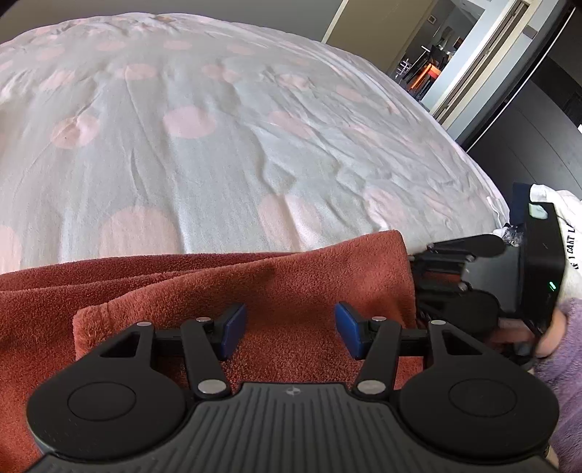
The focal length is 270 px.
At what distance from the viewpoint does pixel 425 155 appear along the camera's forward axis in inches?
20.75

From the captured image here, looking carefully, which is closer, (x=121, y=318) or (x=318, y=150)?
(x=121, y=318)

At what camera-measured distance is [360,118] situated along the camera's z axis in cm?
48.8

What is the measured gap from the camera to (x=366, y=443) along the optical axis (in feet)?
0.136

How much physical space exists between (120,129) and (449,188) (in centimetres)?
58.2

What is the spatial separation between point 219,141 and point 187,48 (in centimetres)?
35.5

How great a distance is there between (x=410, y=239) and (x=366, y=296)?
0.587 feet

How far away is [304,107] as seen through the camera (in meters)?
0.425

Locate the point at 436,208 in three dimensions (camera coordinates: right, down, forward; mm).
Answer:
(247, -58, 414)

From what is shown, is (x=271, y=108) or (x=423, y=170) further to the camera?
(x=423, y=170)

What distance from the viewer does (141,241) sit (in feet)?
0.658

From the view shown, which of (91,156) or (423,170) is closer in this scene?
(91,156)

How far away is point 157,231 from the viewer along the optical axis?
211 millimetres

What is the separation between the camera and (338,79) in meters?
0.597

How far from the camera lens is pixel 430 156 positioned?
0.538 m

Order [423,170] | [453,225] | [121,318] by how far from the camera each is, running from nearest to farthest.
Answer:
[121,318] < [453,225] < [423,170]

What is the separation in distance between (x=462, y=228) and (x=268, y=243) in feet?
1.235

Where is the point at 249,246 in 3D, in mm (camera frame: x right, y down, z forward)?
(-37, 4, 241)

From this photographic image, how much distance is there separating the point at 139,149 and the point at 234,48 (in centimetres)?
44.3

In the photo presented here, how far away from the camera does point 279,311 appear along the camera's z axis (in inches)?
6.83

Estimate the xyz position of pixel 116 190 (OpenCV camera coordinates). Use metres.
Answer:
(-0.164, -0.048, 0.213)

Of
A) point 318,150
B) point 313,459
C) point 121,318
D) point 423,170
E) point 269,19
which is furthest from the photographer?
point 269,19

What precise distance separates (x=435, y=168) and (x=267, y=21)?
1.473 meters
